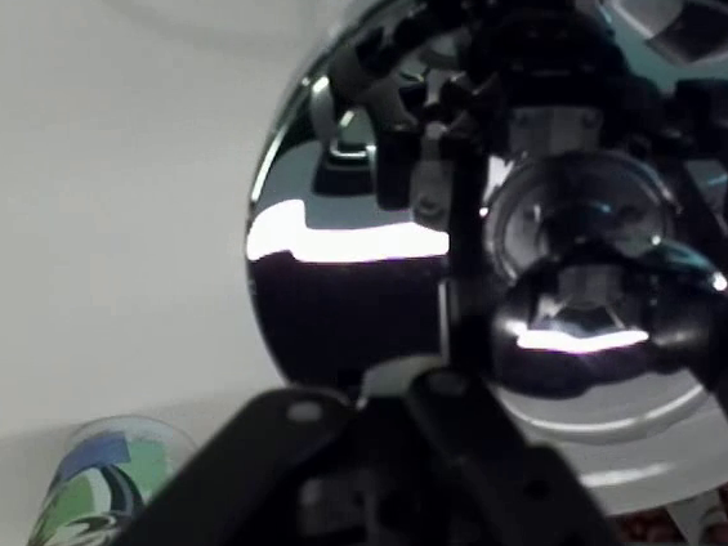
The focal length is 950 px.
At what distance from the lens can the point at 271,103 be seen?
0.32 metres

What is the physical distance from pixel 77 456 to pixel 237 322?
0.308 ft

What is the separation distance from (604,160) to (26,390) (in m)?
0.32

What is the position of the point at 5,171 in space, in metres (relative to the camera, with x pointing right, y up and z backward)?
(-0.124, 0.036, -0.338)

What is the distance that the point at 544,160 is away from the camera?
0.16 metres

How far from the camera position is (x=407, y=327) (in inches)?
7.27

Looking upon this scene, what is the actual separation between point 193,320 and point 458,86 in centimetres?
24.9

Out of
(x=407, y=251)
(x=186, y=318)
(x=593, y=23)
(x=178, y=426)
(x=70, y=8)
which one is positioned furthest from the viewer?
(x=178, y=426)

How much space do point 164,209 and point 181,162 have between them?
0.02 m

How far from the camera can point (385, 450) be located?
0.396 ft

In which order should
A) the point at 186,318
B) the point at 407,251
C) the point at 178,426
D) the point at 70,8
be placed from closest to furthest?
the point at 407,251 < the point at 70,8 < the point at 186,318 < the point at 178,426

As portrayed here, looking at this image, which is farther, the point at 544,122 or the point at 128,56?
the point at 128,56

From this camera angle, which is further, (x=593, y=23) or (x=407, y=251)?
(x=407, y=251)

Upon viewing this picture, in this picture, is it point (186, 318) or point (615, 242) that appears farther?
point (186, 318)

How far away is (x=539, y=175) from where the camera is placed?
6.41 inches

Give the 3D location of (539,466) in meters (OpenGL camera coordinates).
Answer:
(0.019, -0.021, -0.100)

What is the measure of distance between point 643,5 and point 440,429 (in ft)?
0.27

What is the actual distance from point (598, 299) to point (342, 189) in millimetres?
49

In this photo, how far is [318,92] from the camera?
0.532ft

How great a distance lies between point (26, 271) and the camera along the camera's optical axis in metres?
0.37

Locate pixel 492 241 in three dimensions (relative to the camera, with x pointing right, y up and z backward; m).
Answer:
(0.023, 0.006, -0.168)

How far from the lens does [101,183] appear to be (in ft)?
1.13

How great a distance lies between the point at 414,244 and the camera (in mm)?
175
